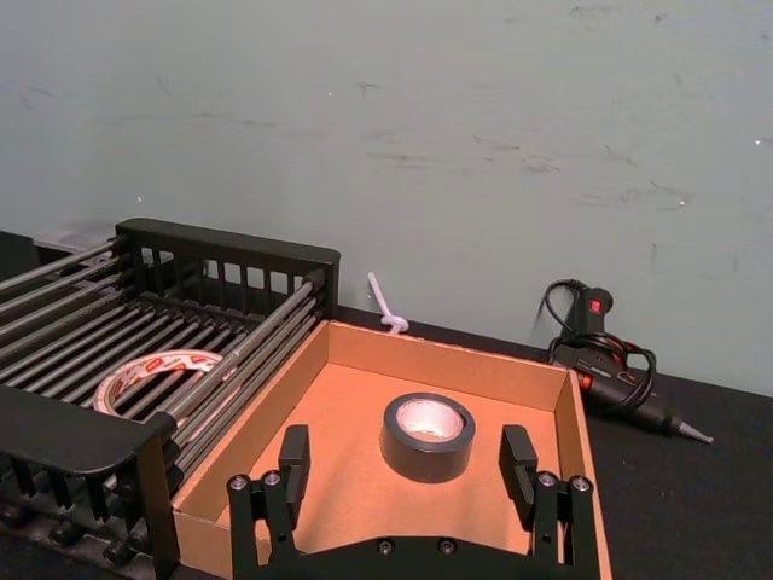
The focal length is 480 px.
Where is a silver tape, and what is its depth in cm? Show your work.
Location: (422, 459)
Edge pixels: (383, 426), (470, 449)
Apparent size = √((470 - 383)² + (449 - 426)²) = 90 px
True size ≈ 5.4 cm
Depth = focal length × true size / apparent size = 480 × 5.4 / 90 = 28.8 cm
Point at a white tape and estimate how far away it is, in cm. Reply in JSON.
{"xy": [145, 364], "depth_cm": 34.5}
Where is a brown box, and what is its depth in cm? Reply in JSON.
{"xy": [350, 423], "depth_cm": 33.8}
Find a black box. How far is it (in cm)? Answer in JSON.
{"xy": [228, 239], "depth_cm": 41.3}
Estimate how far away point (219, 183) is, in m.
0.510
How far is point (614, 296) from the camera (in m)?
0.429
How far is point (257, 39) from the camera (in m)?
0.438
